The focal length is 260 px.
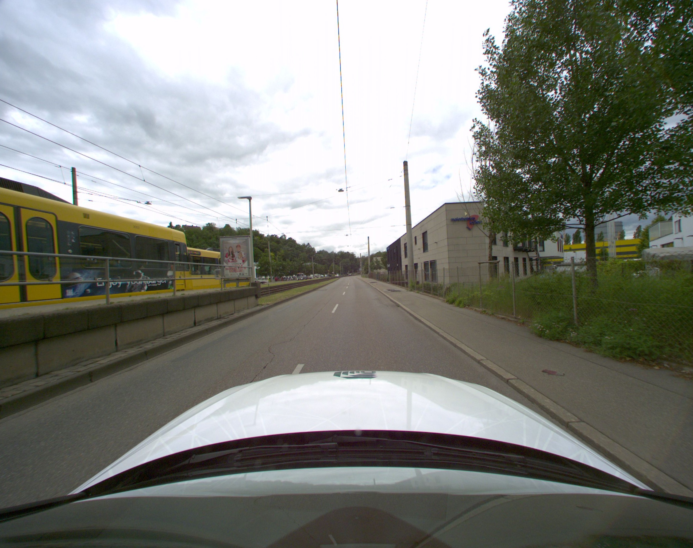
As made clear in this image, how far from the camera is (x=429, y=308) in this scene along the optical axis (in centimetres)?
1041

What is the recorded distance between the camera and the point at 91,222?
7111 millimetres

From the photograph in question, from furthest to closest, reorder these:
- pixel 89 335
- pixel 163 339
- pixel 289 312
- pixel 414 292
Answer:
pixel 414 292 → pixel 289 312 → pixel 163 339 → pixel 89 335

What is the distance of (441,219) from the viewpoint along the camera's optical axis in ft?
80.0

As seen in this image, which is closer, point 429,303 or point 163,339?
point 163,339

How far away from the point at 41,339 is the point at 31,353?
8.3 inches

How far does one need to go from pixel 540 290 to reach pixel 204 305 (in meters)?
9.13

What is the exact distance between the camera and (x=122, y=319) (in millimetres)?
4942

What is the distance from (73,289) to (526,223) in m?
11.9

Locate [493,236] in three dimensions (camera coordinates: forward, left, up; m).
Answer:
(12.08, -6.63, 1.64)

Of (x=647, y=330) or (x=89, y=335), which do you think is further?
(x=89, y=335)

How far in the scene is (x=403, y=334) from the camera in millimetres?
6484

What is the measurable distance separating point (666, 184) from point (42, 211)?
1398 cm

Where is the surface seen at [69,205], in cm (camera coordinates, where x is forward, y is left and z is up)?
(682, 741, 175)

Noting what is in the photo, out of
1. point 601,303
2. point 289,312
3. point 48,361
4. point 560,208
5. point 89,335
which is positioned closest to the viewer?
point 48,361

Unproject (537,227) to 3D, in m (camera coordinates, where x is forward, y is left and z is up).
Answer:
(7.16, -5.15, 1.23)

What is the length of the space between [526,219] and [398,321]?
4.56 meters

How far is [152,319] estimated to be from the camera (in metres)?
5.80

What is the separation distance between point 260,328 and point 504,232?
7664 mm

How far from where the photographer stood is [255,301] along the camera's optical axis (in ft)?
38.4

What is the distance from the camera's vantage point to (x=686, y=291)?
3672mm

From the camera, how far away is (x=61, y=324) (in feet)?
13.0

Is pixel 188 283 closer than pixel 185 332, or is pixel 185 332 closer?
pixel 185 332
